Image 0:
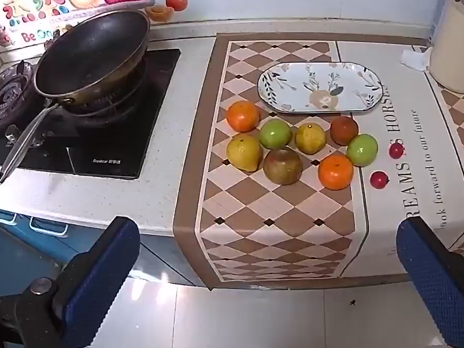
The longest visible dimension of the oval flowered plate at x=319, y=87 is 28 centimetres.
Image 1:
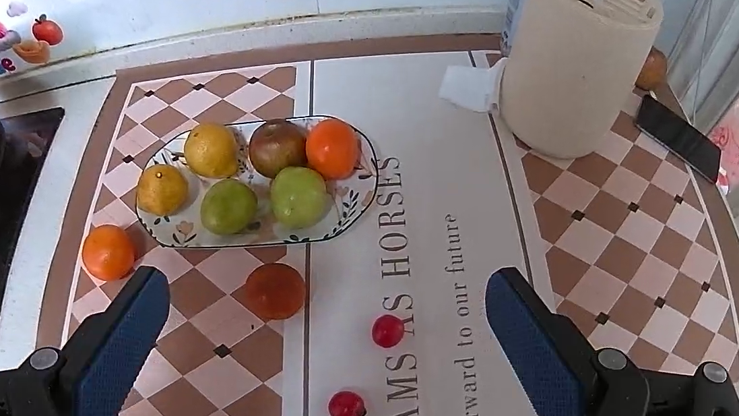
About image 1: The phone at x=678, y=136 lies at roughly 42 centimetres from the camera.
